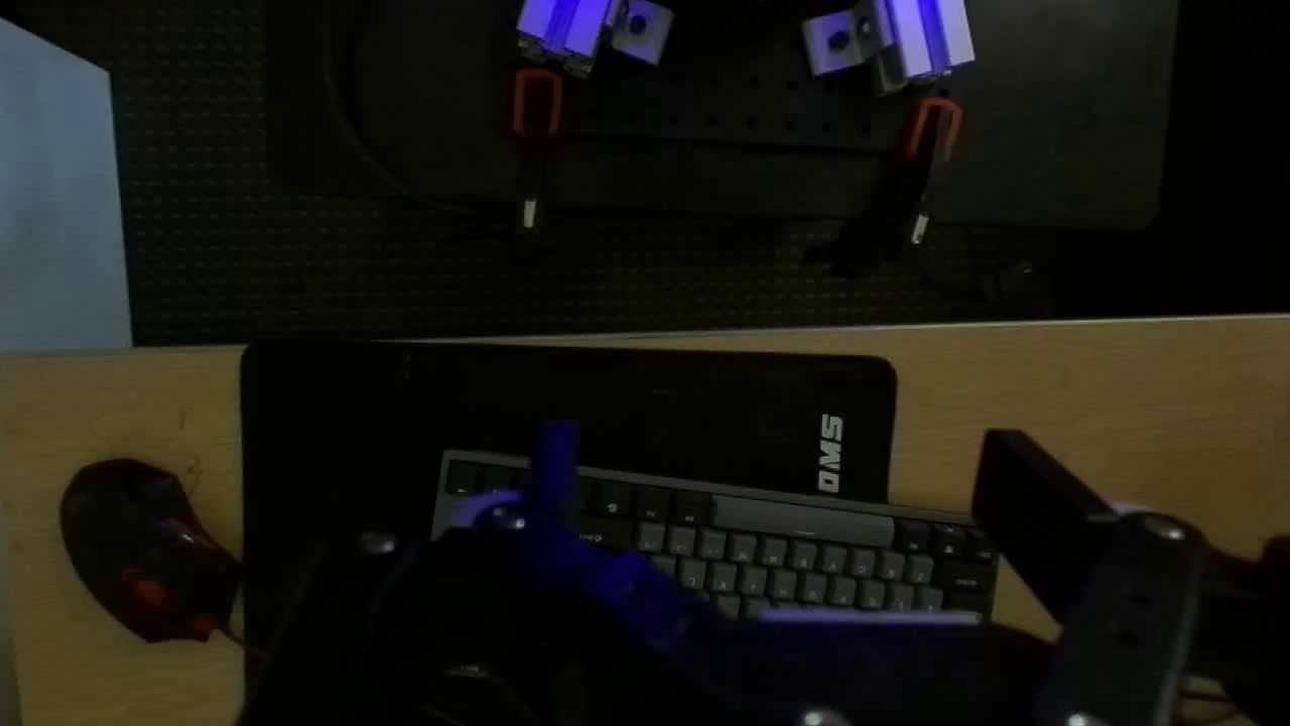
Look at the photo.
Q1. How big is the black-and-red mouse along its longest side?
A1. 11.8 centimeters.

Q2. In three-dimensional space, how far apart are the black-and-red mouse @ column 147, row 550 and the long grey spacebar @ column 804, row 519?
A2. 37.5 centimeters.

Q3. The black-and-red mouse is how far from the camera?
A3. 40.9 centimeters.

